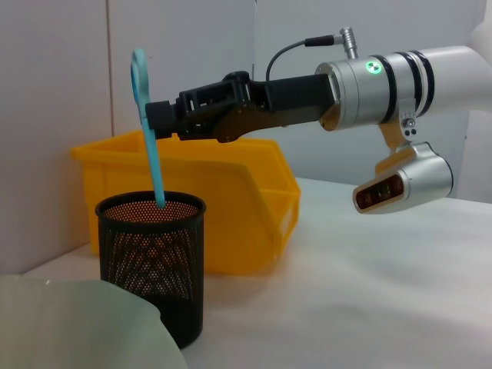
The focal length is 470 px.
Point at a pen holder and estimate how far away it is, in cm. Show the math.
Position in the image: (151, 245)
Edge pixels: (100, 268), (203, 270)
Size in the image = sqrt((203 - 100)^2 + (270 - 268)^2) = 103 px
True size ≈ 7.6 cm
Depth = focal length * true size / size in the image = 470 * 7.6 / 103 = 34.7 cm
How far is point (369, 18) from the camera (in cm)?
81.6
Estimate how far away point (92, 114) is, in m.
0.520
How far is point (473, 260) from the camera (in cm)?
52.9
